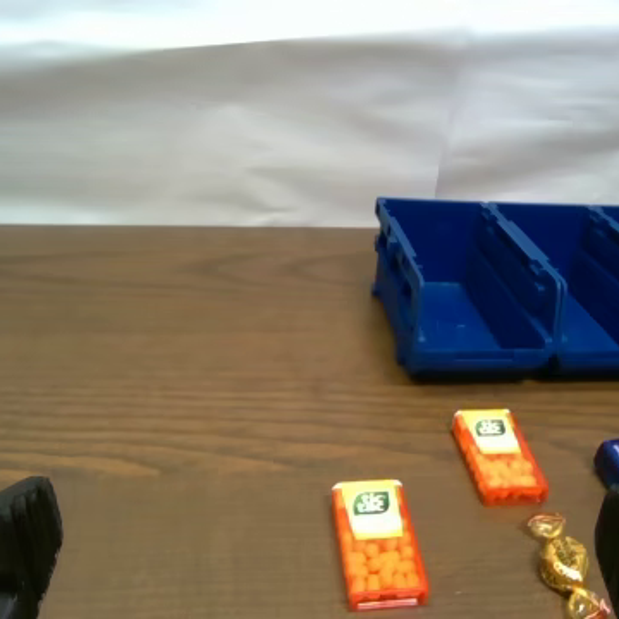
The small orange plastic mint box at [384, 566] has a depth from the camera of 26.2 cm.
To center the small orange plastic mint box at [384, 566] on the tool axis, the gripper moves 2.5 cm right and 15.1 cm down.
